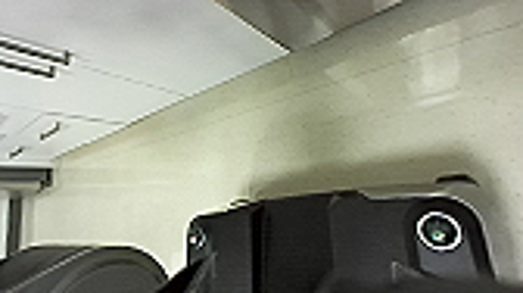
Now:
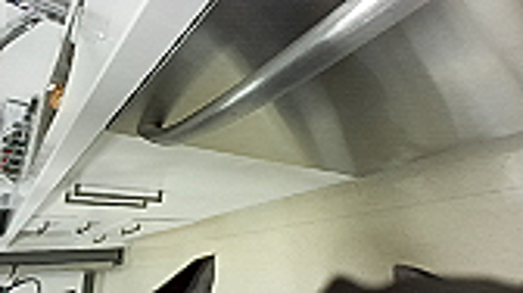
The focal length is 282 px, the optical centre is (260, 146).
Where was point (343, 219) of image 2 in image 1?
[275, 104]
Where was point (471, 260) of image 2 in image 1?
[385, 124]
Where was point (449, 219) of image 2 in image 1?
[372, 90]
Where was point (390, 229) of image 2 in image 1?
[318, 106]
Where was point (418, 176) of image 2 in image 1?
[349, 50]
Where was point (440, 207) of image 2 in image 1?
[365, 79]
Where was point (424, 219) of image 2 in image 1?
[350, 93]
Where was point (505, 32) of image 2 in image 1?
out of view
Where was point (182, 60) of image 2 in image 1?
out of view
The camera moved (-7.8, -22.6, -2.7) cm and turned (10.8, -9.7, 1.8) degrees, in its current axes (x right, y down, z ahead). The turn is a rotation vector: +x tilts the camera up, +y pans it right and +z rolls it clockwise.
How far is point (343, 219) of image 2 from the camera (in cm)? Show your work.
In image 1: (275, 104)
Lens distortion: small
Corrected for the turn = (275, 104) rotated by (-10.8, 9.7, -1.8) degrees = (323, 156)
Parallax in y = 156 - 219 = -63 px
Pixels from centre = 156 - 146 = 10 px
Depth = (focal length * move down - pixels from centre * move ahead) / parallax = (282 * (-22.6) - 10 * (-2.7)) / (-63) = (-6373.2 - (-27)) / (-63) = -6346.2 / (-63) = 100.7 cm
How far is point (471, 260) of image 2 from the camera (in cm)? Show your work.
In image 1: (385, 124)
Lens distortion: small
Corrected for the turn = (385, 124) rotated by (-10.8, 9.7, -1.8) degrees = (448, 173)
Parallax in y = 173 - 260 = -87 px
Pixels from centre = 173 - 146 = 27 px
Depth = (focal length * move down - pixels from centre * move ahead) / parallax = (282 * (-22.6) - 27 * (-2.7)) / (-87) = (-6373.2 - (-72.9)) / (-87) = -6300.3 / (-87) = 72.4 cm
